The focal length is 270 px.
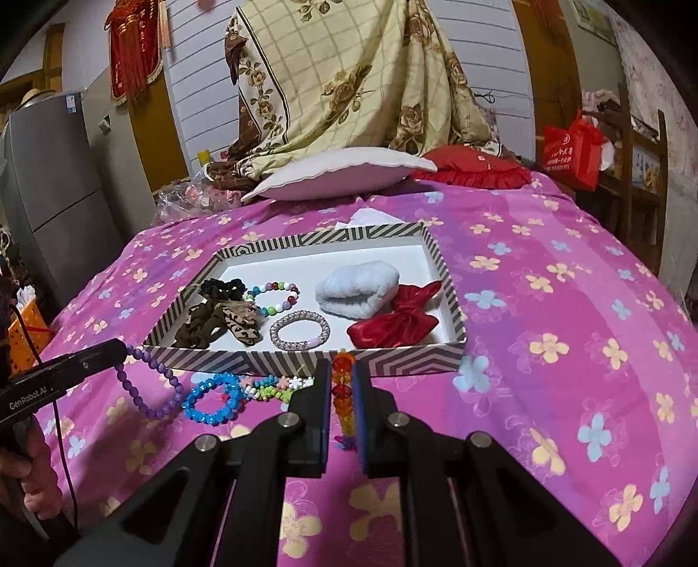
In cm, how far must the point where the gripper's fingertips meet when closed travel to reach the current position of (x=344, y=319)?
14.3

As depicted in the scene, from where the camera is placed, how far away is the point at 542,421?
0.140m

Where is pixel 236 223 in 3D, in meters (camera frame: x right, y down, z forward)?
(-0.242, -0.181, 0.596)

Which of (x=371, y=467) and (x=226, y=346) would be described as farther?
(x=226, y=346)

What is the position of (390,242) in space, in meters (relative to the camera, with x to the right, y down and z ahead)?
(0.076, -0.080, 0.370)

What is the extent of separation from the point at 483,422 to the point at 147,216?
1895 mm

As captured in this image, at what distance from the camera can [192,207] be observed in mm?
894

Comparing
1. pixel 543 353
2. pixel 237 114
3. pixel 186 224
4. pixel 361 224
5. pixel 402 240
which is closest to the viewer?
pixel 543 353

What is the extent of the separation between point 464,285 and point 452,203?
0.258 m

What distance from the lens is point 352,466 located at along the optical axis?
154mm

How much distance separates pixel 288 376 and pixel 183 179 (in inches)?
56.29

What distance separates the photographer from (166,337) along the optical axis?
0.919 feet

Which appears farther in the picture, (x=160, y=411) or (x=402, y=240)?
(x=402, y=240)

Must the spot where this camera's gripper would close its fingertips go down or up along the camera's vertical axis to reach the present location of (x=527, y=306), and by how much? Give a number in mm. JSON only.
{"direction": "up", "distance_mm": 27}

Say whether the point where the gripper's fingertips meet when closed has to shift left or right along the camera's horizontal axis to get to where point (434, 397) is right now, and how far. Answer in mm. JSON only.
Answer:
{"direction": "right", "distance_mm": 74}

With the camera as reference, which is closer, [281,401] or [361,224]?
[281,401]

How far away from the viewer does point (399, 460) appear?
62mm

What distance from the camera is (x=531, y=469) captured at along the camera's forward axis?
109mm

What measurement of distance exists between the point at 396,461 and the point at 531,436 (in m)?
0.138

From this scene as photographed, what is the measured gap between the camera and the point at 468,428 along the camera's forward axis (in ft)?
0.512

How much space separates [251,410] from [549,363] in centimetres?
26.6

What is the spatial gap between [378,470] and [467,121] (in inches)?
43.26

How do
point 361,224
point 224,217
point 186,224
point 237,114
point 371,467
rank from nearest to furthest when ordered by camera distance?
point 371,467, point 361,224, point 224,217, point 186,224, point 237,114

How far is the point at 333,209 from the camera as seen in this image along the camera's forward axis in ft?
1.896

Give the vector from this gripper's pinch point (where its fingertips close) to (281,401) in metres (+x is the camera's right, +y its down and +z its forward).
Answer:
(-0.047, 0.049, 0.079)

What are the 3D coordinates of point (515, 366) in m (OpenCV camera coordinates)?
(0.154, 0.059, 0.187)

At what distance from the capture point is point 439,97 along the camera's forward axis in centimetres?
72.2
